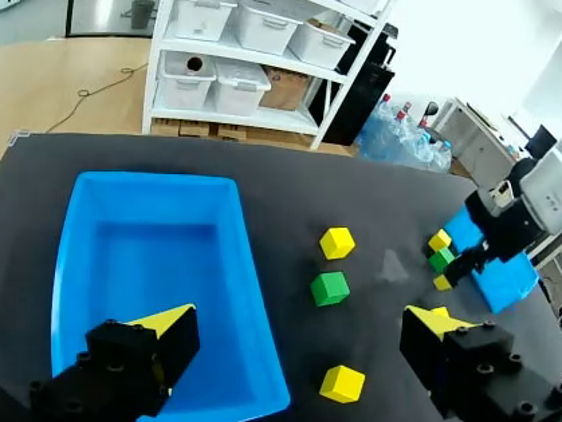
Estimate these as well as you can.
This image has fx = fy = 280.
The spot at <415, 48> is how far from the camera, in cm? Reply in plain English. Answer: From where the picture was taken, the spot at <415, 48> is about 187.1 centimetres away.
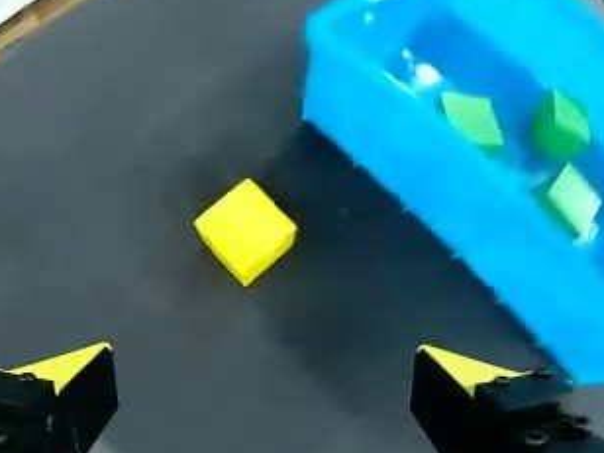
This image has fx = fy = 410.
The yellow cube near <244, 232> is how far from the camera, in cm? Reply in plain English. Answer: From where the picture was taken, the yellow cube near <244, 232> is about 16.6 centimetres away.
